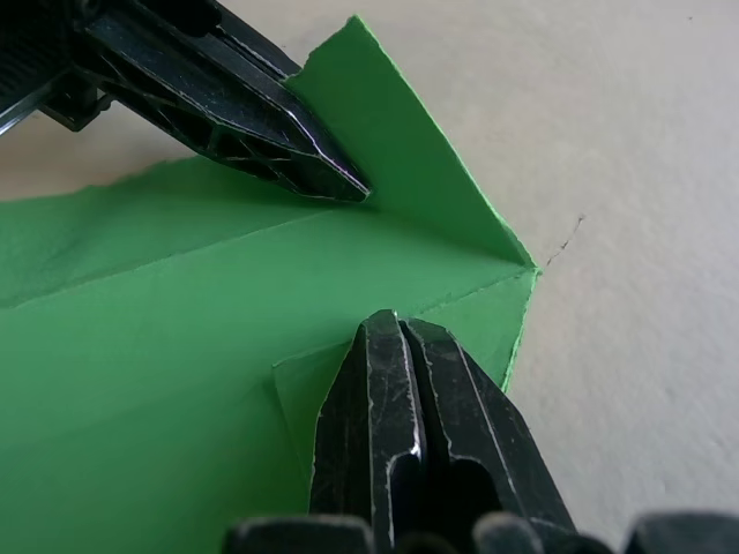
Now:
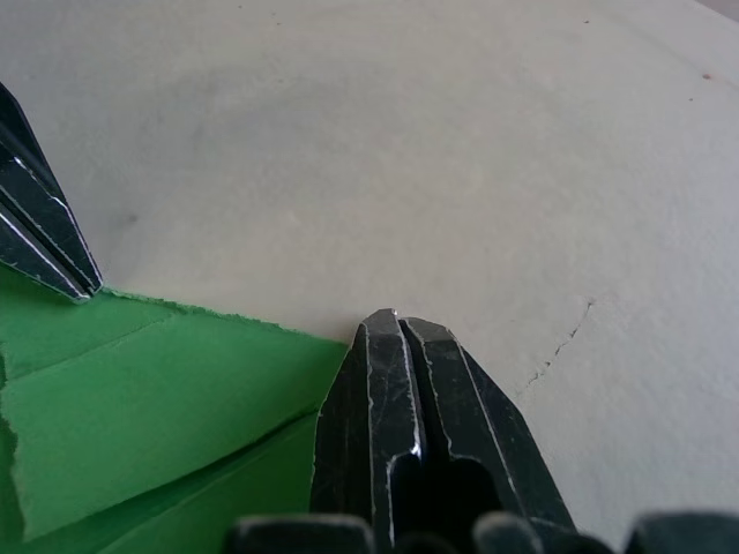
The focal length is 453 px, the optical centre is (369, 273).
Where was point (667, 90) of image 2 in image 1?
[663, 19]
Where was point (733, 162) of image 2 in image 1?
[731, 80]
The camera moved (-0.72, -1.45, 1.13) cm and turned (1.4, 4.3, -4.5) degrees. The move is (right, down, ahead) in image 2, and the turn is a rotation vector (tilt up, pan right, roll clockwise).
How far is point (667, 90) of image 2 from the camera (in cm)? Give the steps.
In image 1: (663, 19)
Lens distortion: small
Without the rotation = (663, 19) rotated by (-1.4, -4.3, 4.5) degrees = (631, 65)
Shift in x = 631 - 667 = -36 px
Pixels from centre = 631 - 369 = 262 px
Depth = (focal length * move right - pixels from centre * move ahead) / shift = (453 * (-0.72) - 262 * 1.13) / (-36) = (-326.16 - 296.06) / (-36) = -622.22 / (-36) = 17.3 cm
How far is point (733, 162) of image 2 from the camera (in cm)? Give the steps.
In image 1: (731, 80)
Lens distortion: too large to triangulate
Depth: about 14.8 cm
